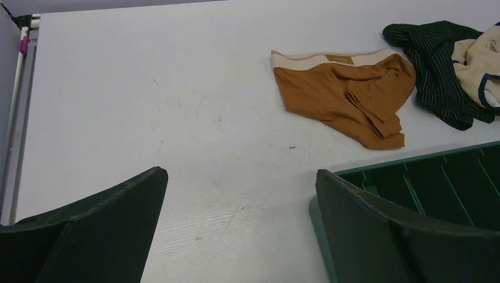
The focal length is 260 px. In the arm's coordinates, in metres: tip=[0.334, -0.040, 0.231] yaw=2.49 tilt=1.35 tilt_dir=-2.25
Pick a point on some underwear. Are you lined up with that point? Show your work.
Underwear: pixel (348, 89)
Where the gripper would land if lowered straight down: (230, 228)
Gap right in the image ≈ 0.196 m
Gap up in the image ≈ 0.233 m
Image right, in the arm's axes = (cos(yaw), sin(yaw)) = (cos(2.49), sin(2.49)) = (-0.795, 0.606)
Image up, in the arm's axes = (-sin(yaw), cos(yaw)) = (-0.606, -0.795)
Move = gap right × image right + gap up × image up = 0.196 × (-0.795, 0.606) + 0.233 × (-0.606, -0.795) = (-0.297, -0.066) m
New position = tip + move = (0.334, -0.040) + (-0.297, -0.066) = (0.037, -0.106) m
Length of the move = √((-0.297)² + (-0.066)²) = 0.304 m
Lined up (within 0.02 m)? 0.304 ≥ 0.02, so no
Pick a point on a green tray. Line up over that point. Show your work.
Green tray: pixel (443, 184)
Where the gripper would land if lowered straight down: (230, 228)
Gap right in the image ≈ 0.280 m
Gap up in the image ≈ 0.053 m
Image right, in the arm's axes = (cos(yaw), sin(yaw)) = (cos(2.49), sin(2.49)) = (-0.795, 0.606)
Image up, in the arm's axes = (-sin(yaw), cos(yaw)) = (-0.606, -0.795)
Move = gap right × image right + gap up × image up = 0.280 × (-0.795, 0.606) + 0.053 × (-0.606, -0.795) = (-0.255, 0.128) m
New position = tip + move = (0.334, -0.040) + (-0.255, 0.128) = (0.079, 0.088) m
Length of the move = √((-0.255)² + 0.128²) = 0.285 m
Lined up to begin with (within 0.02 m)? 0.285 ≥ 0.02, so no
